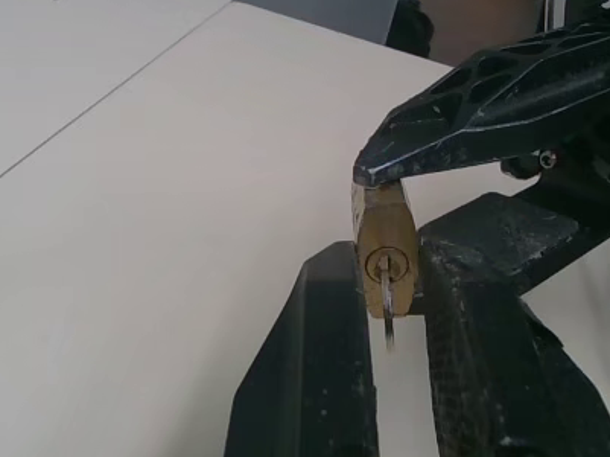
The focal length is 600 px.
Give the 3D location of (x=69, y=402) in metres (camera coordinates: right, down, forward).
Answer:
(-0.091, 0.067, 0.238)

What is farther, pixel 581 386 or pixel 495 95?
pixel 495 95

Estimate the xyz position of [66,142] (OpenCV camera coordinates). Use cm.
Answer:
(-14.0, -5.1, 35.8)

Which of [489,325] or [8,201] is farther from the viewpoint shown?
[8,201]

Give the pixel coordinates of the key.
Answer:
(388, 288)

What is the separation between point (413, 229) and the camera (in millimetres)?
101

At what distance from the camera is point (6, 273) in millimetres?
279

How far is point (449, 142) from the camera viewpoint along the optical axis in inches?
4.10

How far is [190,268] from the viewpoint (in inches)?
11.88

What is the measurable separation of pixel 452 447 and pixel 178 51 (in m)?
0.451

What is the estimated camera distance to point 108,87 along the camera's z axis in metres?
0.412

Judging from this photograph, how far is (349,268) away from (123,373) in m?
0.192

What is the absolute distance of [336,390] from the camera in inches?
2.53

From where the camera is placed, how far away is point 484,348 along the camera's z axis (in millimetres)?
68

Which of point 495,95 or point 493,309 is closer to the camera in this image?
point 493,309

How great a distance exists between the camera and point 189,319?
0.278m

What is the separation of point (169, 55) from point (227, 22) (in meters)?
0.092
